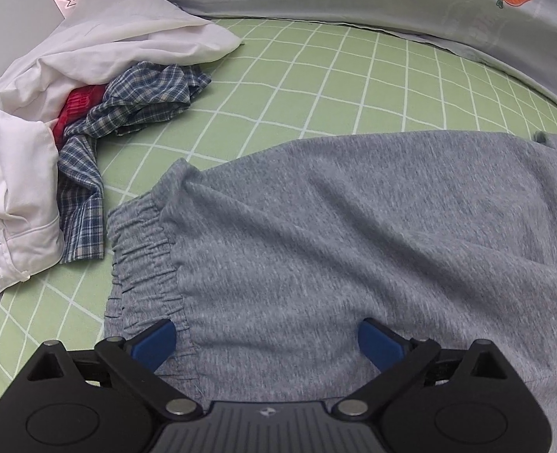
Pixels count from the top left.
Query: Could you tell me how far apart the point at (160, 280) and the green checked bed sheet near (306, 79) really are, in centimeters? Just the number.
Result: 21.9
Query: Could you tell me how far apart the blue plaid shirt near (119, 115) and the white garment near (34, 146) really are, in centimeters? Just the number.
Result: 8.0
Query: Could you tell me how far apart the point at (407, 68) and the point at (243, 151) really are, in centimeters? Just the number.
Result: 21.1
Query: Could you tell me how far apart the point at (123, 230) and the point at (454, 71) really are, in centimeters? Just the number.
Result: 37.7
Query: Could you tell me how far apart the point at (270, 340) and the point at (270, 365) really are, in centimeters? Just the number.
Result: 1.3
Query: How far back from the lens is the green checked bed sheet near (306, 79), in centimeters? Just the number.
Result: 25.3
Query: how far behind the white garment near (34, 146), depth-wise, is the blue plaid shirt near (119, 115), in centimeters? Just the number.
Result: 6.1
